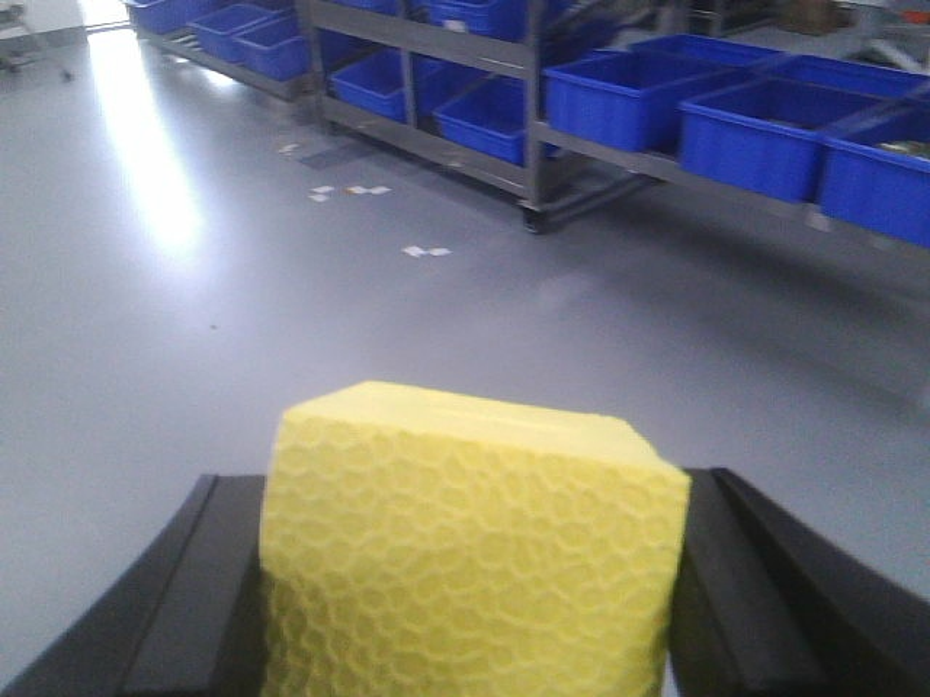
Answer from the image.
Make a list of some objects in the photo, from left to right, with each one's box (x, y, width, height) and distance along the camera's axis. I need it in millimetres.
1. blue plastic bin: [235, 16, 75, 65], 3180 mm
2. metal shelf rack: [298, 0, 282, 211], 2357 mm
3. blue plastic bin: [331, 49, 151, 73], 3228 mm
4. blue plastic bin: [434, 77, 92, 87], 2837 mm
5. blue plastic bin: [543, 52, 201, 99], 1923 mm
6. blue plastic bin: [629, 33, 156, 35], 2392 mm
7. blue plastic bin: [680, 80, 201, 122], 1664 mm
8. blue plastic bin: [761, 55, 166, 44], 2104 mm
9. blue plastic bin: [820, 107, 110, 140], 1527 mm

